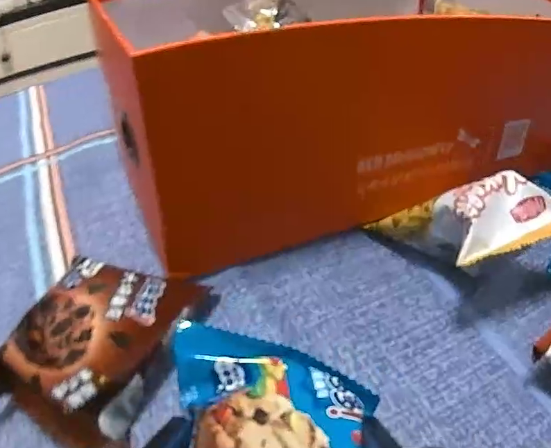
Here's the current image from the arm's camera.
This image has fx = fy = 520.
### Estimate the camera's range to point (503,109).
Roughly 23.7 cm.

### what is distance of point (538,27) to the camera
Roughly 21.4 cm.

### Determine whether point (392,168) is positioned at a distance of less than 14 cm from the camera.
No.

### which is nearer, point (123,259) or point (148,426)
Point (148,426).

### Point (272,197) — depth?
Roughly 21.4 cm.

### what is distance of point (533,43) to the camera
Roughly 21.9 cm.

